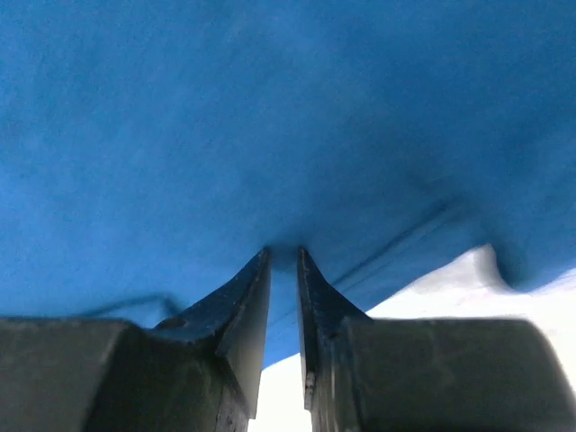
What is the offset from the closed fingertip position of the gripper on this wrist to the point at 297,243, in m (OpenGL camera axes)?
(0.006, 0.007, 0.004)

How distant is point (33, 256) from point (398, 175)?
6.74 inches

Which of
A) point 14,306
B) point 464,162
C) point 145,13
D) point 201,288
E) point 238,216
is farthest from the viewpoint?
point 14,306

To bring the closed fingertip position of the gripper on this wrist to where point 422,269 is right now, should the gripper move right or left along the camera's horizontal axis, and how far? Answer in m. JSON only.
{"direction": "right", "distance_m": 0.059}

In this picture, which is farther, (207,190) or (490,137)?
(207,190)

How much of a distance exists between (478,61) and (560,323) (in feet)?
0.46

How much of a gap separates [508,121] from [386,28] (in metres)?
0.05

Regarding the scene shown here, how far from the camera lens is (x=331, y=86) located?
0.10m

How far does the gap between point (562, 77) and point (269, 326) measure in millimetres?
159

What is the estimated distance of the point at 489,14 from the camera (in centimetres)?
8.4

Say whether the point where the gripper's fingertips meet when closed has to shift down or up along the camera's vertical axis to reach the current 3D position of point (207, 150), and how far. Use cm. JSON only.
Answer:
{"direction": "up", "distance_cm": 4.0}

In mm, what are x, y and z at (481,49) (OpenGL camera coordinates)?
(48, 42, -90)

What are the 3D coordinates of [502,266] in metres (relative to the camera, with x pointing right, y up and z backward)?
(0.084, -0.021, -0.142)

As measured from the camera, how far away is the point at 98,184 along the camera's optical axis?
13.4 centimetres

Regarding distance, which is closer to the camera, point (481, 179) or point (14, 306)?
point (481, 179)

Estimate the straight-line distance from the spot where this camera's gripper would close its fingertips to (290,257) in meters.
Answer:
0.004

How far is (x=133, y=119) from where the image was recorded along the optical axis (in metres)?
0.11

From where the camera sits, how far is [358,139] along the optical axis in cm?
11.1

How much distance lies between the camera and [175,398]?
47mm

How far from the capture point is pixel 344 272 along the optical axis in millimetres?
155

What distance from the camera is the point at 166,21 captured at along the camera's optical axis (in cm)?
9.2

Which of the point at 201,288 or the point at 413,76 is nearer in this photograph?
the point at 413,76

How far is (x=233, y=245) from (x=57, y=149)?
7.3cm

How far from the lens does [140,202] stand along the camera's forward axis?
13.8 centimetres

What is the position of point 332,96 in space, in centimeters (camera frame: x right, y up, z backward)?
(1.1, 3.4, -10.3)

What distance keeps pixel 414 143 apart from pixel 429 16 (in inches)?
1.42

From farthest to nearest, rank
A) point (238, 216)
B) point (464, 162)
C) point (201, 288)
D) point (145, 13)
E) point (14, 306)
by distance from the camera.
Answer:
point (14, 306), point (201, 288), point (238, 216), point (464, 162), point (145, 13)
